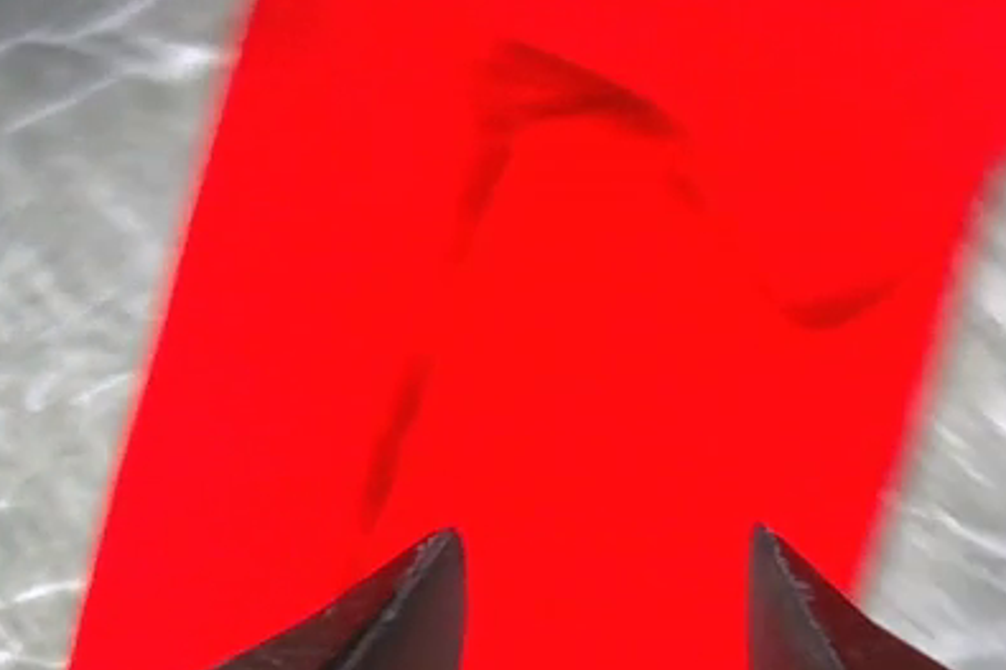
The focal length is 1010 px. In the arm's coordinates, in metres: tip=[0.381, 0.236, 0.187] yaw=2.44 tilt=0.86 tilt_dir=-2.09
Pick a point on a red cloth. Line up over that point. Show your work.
Red cloth: pixel (612, 136)
Spot straight below the gripper: (732, 474)
Error right in the image ≈ -0.039 m
Error up in the image ≈ 0.106 m
Image right, in the arm's axes = (cos(yaw), sin(yaw)) = (cos(2.44), sin(2.44)) = (-0.764, 0.645)
Image up, in the arm's axes = (-sin(yaw), cos(yaw)) = (-0.645, -0.764)
Move = error right × image right + error up × image up = -0.039 × (-0.764, 0.645) + 0.106 × (-0.645, -0.764) = (-0.039, -0.106) m
New position = tip + move = (0.381, 0.236) + (-0.039, -0.106) = (0.342, 0.130) m
Distance to move = √((-0.039)² + (-0.106)²) = 0.113 m
Lined up before the move (within 0.02 m)? 0.113 ≥ 0.02, so no
